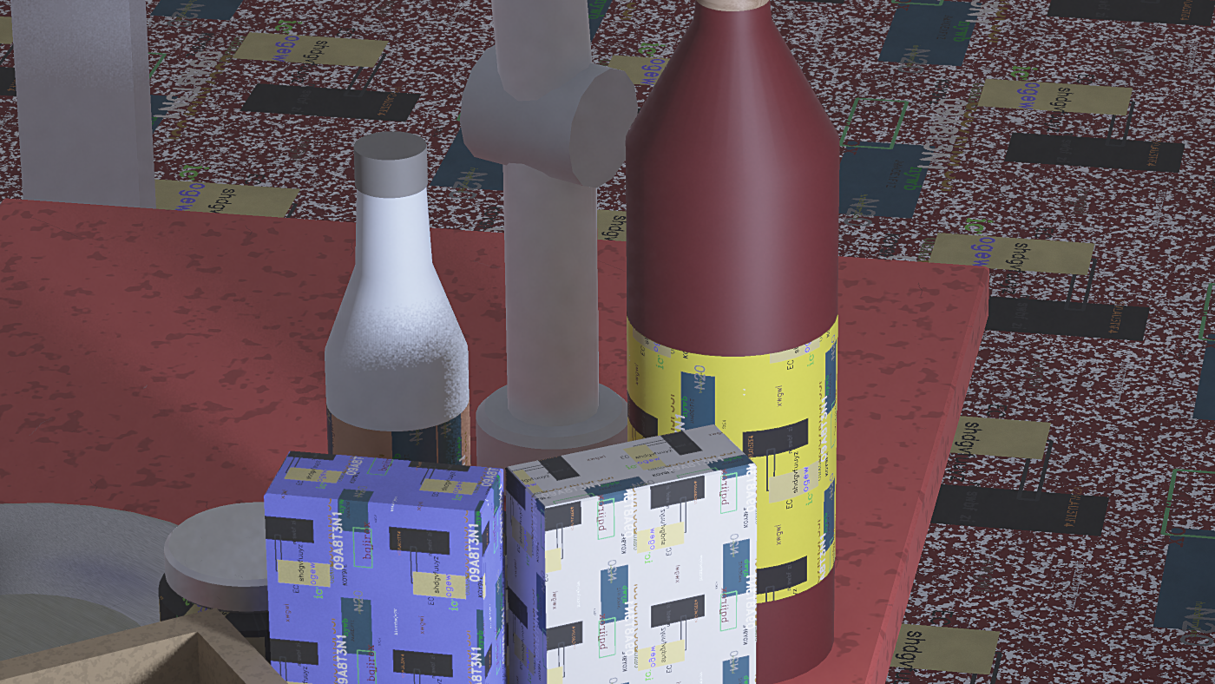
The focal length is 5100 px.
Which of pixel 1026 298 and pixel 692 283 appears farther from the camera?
pixel 1026 298

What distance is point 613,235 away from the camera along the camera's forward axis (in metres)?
4.042

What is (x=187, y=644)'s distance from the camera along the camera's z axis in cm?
195.0

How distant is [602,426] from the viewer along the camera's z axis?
7.534 feet

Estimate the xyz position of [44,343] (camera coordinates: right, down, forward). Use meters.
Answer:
(-0.272, 0.001, 2.462)

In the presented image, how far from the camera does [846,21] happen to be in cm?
444.7

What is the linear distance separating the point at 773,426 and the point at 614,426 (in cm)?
20.9

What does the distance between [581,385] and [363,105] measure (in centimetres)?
201.4

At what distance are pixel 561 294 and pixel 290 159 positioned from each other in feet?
6.348

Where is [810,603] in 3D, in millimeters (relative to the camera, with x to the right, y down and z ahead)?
(85, 110, 2150)

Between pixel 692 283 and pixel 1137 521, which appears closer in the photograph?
pixel 692 283

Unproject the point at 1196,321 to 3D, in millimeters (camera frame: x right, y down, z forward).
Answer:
(449, -16, 3889)

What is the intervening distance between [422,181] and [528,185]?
0.163 meters

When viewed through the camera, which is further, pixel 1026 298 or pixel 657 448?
pixel 1026 298

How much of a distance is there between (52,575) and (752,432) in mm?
336

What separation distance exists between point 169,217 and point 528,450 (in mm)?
377

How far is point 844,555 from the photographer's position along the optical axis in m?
2.257

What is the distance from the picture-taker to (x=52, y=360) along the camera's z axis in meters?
2.444

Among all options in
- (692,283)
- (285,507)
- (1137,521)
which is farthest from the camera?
(1137,521)

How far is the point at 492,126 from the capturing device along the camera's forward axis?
2239 millimetres

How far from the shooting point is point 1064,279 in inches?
155.93

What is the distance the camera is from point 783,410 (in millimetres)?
2100

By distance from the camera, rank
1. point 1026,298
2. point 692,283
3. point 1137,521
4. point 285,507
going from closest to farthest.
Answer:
point 285,507 < point 692,283 < point 1137,521 < point 1026,298
